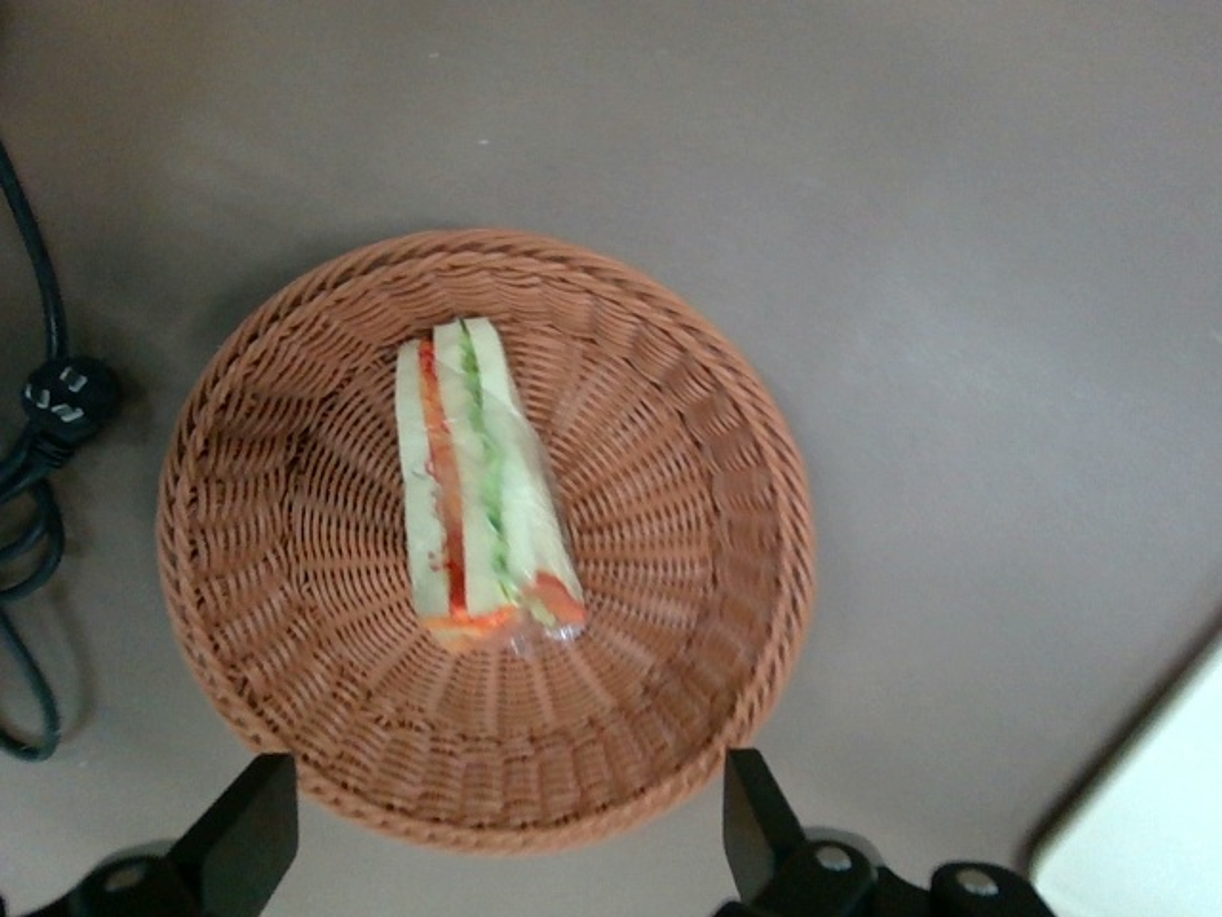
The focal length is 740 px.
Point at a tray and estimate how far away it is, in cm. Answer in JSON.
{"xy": [1146, 812], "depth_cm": 41.8}
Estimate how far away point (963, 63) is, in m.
0.338
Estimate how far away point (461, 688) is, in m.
0.386
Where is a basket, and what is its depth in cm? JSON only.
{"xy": [667, 631], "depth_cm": 37.9}
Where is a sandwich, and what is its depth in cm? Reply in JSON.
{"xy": [482, 491], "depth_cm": 27.5}
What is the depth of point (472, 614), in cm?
25.0
